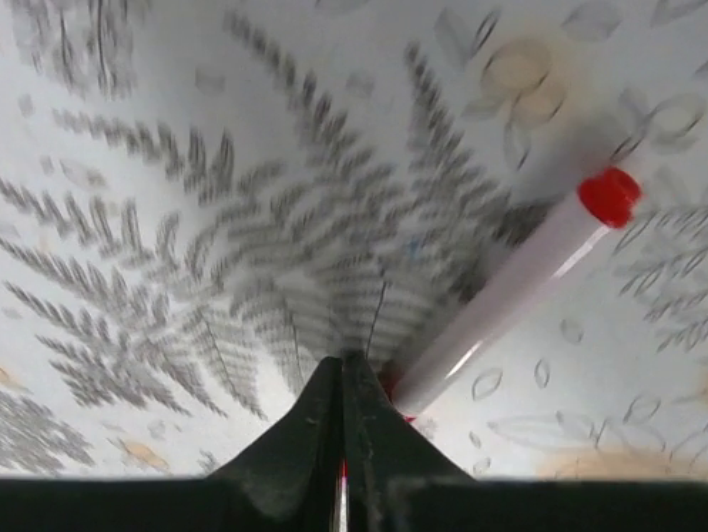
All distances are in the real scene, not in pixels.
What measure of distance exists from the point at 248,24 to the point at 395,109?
26 millimetres

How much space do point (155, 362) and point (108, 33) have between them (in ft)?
0.308

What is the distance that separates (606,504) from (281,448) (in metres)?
0.061

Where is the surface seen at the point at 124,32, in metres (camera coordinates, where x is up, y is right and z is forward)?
(0.038, -0.038, 0.101)

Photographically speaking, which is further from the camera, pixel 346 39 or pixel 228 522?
pixel 346 39

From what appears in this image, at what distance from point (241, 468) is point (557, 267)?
0.064 m

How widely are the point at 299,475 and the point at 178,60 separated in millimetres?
70

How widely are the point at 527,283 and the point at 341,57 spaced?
0.169 ft

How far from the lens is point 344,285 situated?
131mm

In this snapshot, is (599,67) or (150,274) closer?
(599,67)

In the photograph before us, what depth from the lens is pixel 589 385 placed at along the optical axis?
0.445ft

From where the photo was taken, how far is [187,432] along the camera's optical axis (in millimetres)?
192

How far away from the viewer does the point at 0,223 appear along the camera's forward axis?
0.141m

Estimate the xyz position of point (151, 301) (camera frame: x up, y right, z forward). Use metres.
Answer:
(-0.009, -0.049, 0.150)

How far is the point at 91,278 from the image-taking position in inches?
5.83

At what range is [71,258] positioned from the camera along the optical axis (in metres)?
0.144

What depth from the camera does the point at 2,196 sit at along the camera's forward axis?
13.5 centimetres

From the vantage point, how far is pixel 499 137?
0.100 m

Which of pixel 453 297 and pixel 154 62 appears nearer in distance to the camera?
pixel 154 62

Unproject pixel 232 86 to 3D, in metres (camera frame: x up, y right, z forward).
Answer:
(0.030, -0.020, 0.104)

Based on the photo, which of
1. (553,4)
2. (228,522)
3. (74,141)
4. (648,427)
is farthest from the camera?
(648,427)

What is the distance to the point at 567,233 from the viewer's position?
10.4 cm

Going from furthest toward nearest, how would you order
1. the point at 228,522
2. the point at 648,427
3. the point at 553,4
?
the point at 648,427, the point at 553,4, the point at 228,522
